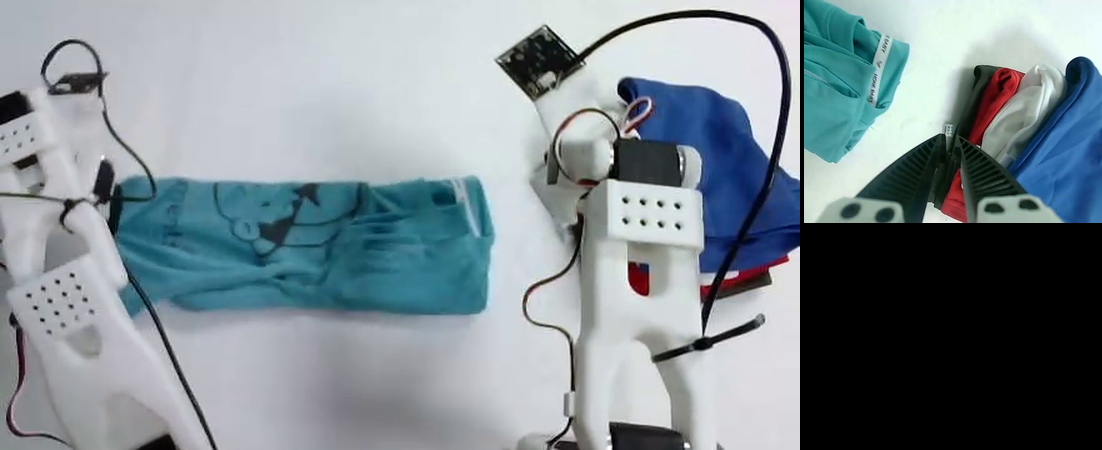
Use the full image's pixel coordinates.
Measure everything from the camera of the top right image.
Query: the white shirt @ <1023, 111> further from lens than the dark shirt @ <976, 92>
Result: no
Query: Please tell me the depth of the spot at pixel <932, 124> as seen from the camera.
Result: About 22.0 centimeters.
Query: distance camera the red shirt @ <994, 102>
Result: About 18.5 centimeters.
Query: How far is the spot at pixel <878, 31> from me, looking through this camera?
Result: Roughly 19.7 centimeters from the viewpoint.
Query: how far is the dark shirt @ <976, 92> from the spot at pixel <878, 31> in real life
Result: Close to 10.9 centimeters.
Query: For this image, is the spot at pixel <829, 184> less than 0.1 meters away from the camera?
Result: no
